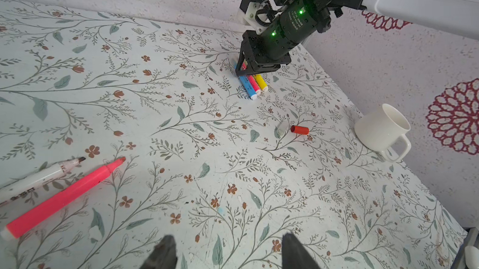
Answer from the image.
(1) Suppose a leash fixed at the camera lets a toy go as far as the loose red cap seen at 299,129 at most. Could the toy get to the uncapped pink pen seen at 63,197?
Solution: Yes
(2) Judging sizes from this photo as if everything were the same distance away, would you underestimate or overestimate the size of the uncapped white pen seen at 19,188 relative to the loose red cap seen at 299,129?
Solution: Overestimate
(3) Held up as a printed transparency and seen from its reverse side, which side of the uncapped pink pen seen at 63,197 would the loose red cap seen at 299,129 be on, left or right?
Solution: Left
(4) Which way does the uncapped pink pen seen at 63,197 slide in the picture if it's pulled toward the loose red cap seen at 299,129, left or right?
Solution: Right
